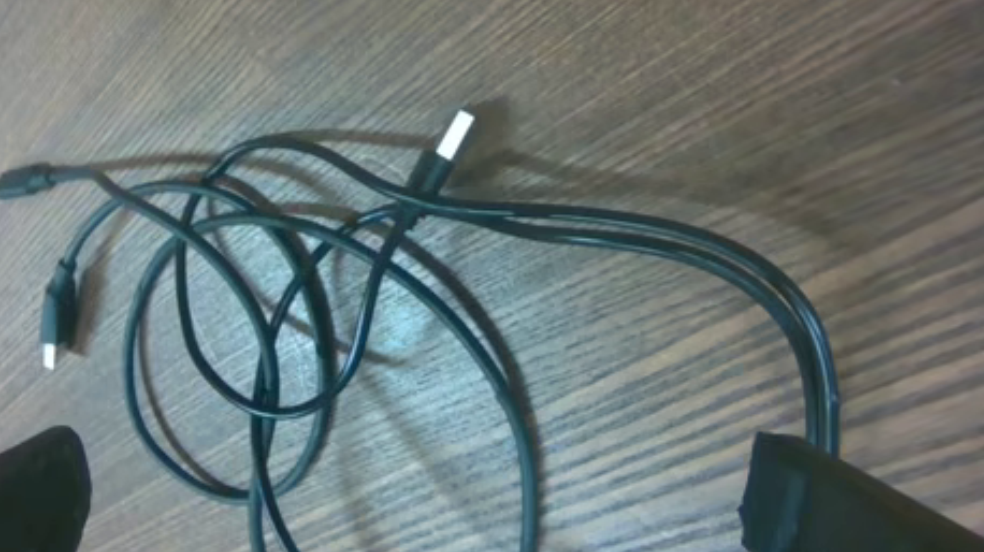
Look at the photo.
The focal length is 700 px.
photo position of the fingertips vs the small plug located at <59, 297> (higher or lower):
Lower.
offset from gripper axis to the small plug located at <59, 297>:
147 mm left / 74 mm down.
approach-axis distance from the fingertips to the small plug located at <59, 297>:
163 mm.
